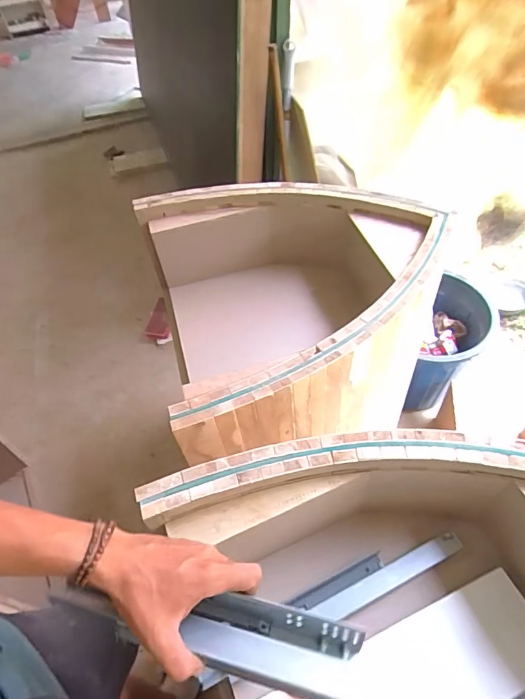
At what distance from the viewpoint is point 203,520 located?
0.556 meters

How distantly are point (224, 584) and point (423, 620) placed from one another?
1.233 feet

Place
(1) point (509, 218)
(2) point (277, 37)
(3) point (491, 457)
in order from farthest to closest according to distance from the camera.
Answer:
(1) point (509, 218) → (2) point (277, 37) → (3) point (491, 457)

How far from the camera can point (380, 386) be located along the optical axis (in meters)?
1.300

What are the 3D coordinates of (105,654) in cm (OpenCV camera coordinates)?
(-23.0, 44.5, 64.8)

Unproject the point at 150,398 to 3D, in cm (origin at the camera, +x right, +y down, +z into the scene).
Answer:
(-47.3, 21.0, 188.1)

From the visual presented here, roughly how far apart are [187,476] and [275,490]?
0.114 metres

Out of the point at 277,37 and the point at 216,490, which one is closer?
the point at 216,490

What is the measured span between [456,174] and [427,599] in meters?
1.512

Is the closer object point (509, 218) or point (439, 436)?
point (439, 436)

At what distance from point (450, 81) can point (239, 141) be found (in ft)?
2.503

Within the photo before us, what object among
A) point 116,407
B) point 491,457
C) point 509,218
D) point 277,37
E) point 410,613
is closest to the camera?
point 491,457

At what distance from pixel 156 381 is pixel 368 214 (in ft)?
4.214

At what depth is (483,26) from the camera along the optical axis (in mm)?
1349

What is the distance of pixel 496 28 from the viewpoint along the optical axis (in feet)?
4.255

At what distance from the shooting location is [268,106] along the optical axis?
119.8cm

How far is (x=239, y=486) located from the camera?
552mm

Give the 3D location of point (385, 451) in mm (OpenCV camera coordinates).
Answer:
(155, 129, 561)

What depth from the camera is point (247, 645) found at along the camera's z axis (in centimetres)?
38.1

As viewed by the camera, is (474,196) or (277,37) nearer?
(277,37)

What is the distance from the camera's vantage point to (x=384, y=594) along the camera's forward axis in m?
0.641

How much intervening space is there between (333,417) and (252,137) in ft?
3.015

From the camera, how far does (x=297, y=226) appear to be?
3.347 ft
